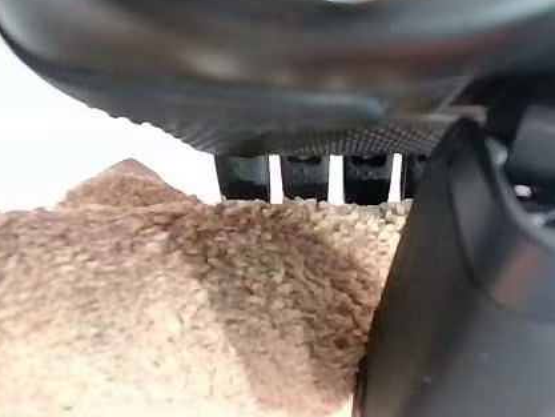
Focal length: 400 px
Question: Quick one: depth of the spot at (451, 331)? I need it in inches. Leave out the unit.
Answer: 2.6

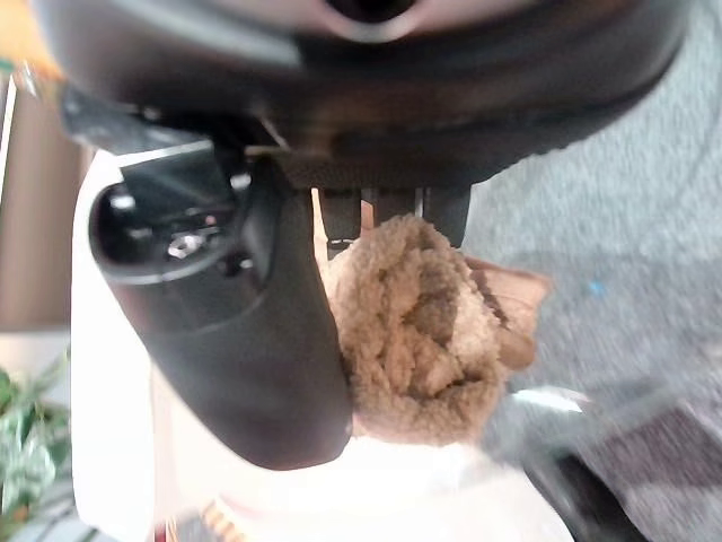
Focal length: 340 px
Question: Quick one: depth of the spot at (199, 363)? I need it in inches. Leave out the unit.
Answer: 2.6

